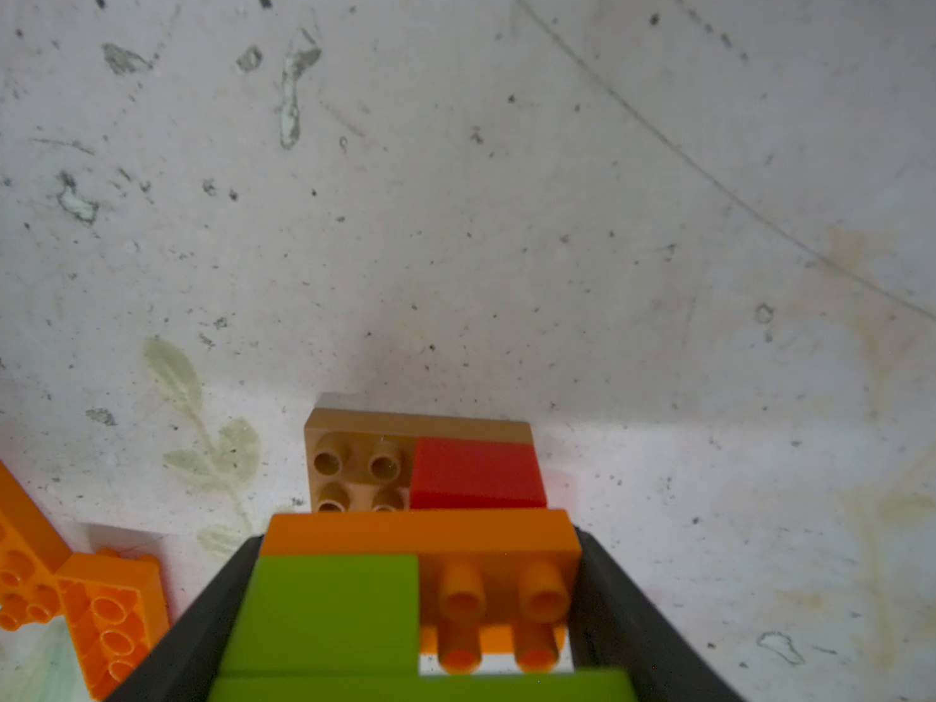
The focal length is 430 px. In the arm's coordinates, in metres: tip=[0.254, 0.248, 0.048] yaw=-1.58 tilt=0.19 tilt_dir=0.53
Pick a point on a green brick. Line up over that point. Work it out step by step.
Green brick: at (331, 608)
Going straight down, the gripper lands at: (416, 558)
Error right in the image ≈ -0.013 m
Error up in the image ≈ 0.010 m, ignoring height (the point only appears below the landing spot because of the viewpoint)
Image right, in the arm's axes = (cos(yaw), sin(yaw)) = (cos(-1.58), sin(-1.58)) = (-0.009, -1.000)
Image up, in the arm's axes = (-sin(yaw), cos(yaw)) = (1.000, -0.009)
Move = error right × image right + error up × image up = -0.013 × (-0.009, -1.000) + 0.010 × (1.000, -0.009) = (0.010, 0.013) m
Goal = tip + move = (0.254, 0.248) + (0.010, 0.013) = (0.264, 0.261) m
Length of the move = √(0.010² + 0.013²) = 0.016 m
Lined up before moving (within 0.02 m)? 0.016 < 0.02, so yes
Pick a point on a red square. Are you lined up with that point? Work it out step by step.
Red square: at (475, 474)
Going straight down, the gripper lands at: (416, 558)
Error right in the image ≈ 0.013 m
Error up in the image ≈ 0.011 m
Image right, in the arm's axes = (cos(yaw), sin(yaw)) = (cos(-1.58), sin(-1.58)) = (-0.009, -1.000)
Image up, in the arm's axes = (-sin(yaw), cos(yaw)) = (1.000, -0.009)
Move = error right × image right + error up × image up = 0.013 × (-0.009, -1.000) + 0.011 × (1.000, -0.009) = (0.011, -0.013) m
Goal = tip + move = (0.254, 0.248) + (0.011, -0.013) = (0.265, 0.235) m
Length of the move = √(0.011² + (-0.013)²) = 0.017 m
Lined up (within 0.02 m)? 0.017 < 0.02, so yes
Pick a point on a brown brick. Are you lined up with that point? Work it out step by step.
Brown brick: at (352, 464)
Going straight down, the gripper lands at: (416, 558)
Error right in the image ≈ -0.021 m
Error up in the image ≈ 0.004 m
Image right, in the arm's axes = (cos(yaw), sin(yaw)) = (cos(-1.58), sin(-1.58)) = (-0.009, -1.000)
Image up, in the arm's axes = (-sin(yaw), cos(yaw)) = (1.000, -0.009)
Move = error right × image right + error up × image up = -0.021 × (-0.009, -1.000) + 0.004 × (1.000, -0.009) = (0.004, 0.021) m
Goal = tip + move = (0.254, 0.248) + (0.004, 0.021) = (0.258, 0.269) m
Length of the move = √(0.004² + 0.021²) = 0.021 m
Lined up (within 0.02 m)? 0.021 ≥ 0.02, so no
